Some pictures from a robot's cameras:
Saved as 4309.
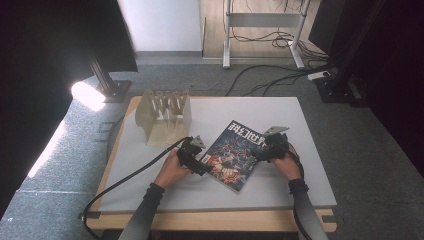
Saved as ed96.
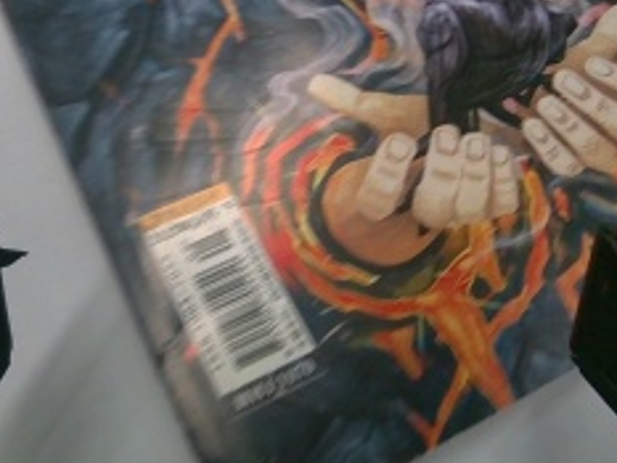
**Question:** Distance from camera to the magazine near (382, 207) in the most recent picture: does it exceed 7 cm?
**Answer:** Yes

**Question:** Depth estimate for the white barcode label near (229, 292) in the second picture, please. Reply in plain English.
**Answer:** Approximately 12.3 cm.

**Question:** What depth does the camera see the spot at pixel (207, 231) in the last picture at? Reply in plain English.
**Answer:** Roughly 12.7 cm.

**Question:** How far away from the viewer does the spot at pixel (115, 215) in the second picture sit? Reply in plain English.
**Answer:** It's roughly 12.5 cm from the lens.

